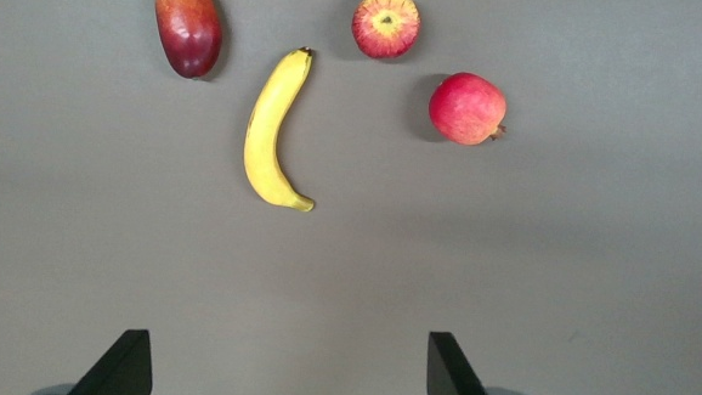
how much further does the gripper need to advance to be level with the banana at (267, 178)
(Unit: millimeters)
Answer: The gripper's remaining advance to be level with the banana at (267, 178) is 393 millimeters.
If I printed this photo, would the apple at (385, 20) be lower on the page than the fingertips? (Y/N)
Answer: N.
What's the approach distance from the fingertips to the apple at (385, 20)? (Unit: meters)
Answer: The fingertips would draw even with the apple at (385, 20) after a forward move of 0.33 meters.
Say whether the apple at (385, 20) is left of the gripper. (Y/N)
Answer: N
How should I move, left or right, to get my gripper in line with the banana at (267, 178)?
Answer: In this image, the banana at (267, 178) sits on the gripper's left.
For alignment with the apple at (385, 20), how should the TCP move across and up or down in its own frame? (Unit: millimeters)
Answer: Aligning the claw with the apple at (385, 20) in the gripper frame takes 78 millimeters to the right and 195 millimeters up.
